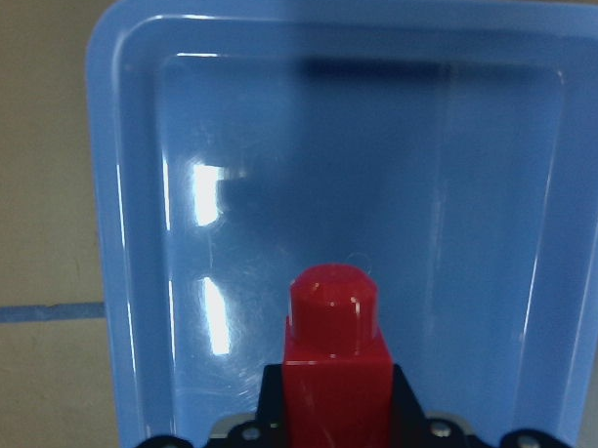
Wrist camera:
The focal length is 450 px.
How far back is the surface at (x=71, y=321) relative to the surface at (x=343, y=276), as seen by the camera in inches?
5.2 inches farther.
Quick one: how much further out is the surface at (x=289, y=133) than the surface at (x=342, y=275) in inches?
The surface at (x=289, y=133) sits 4.5 inches further back.
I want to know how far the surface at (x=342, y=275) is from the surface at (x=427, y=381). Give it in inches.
The distance is about 7.6 inches.
